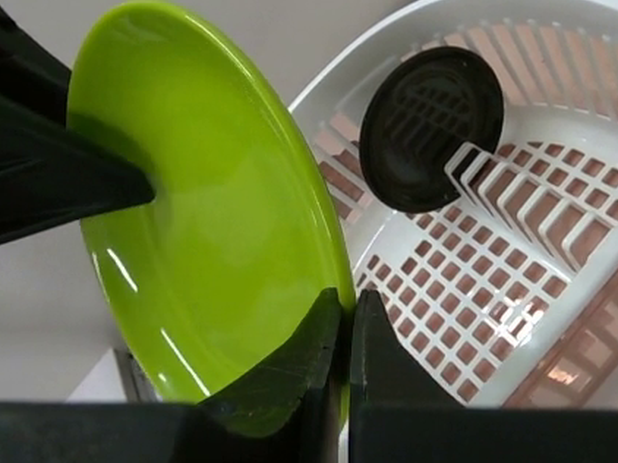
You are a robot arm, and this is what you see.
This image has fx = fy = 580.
* **depth of the surface at (306, 198):** 0.13 metres.
* **the surface at (456, 201) distance from viewpoint:** 0.54 metres.
* **camera range to the surface at (78, 79):** 0.20 metres.
* **farther target (the surface at (100, 380), the surface at (444, 318)):** The surface at (100, 380).
